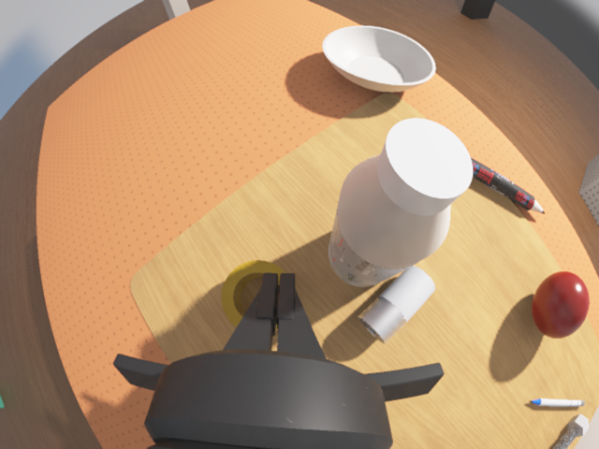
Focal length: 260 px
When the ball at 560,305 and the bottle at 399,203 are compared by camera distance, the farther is the ball.
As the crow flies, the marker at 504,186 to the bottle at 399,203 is 0.191 m.
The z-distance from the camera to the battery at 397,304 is 0.145 m.
